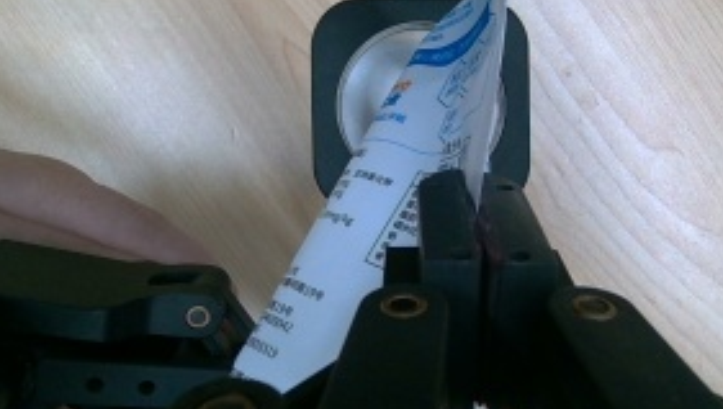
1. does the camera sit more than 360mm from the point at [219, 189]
no
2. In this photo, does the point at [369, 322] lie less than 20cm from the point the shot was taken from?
yes
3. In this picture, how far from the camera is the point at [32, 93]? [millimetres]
Somewhere near 277mm.
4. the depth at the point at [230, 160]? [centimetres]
It's roughly 27.3cm from the lens.
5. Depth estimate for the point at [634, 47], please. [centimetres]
Roughly 26.1cm from the viewpoint.
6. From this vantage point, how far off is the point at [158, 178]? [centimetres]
27.5cm.
